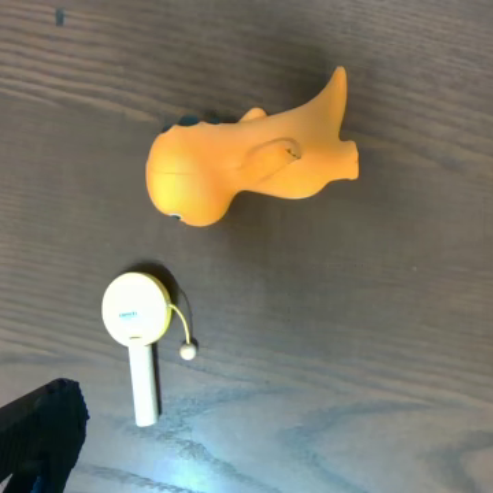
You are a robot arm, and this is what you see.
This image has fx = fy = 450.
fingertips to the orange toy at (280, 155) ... 7.4 inches.
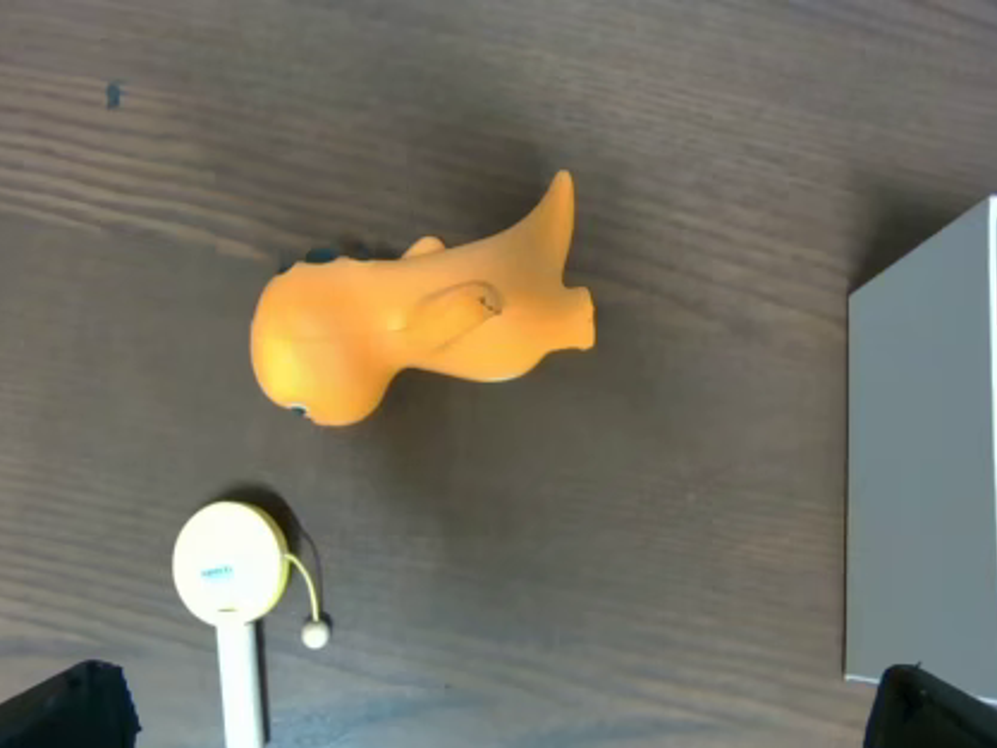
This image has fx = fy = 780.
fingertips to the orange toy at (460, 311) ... 8.2 inches.
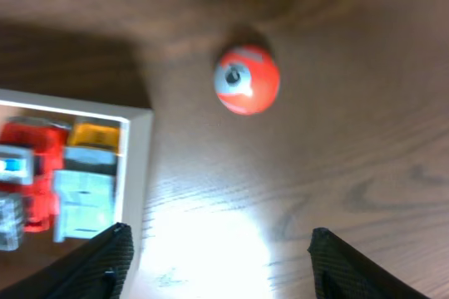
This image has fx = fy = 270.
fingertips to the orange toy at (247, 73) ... 6.2 inches.
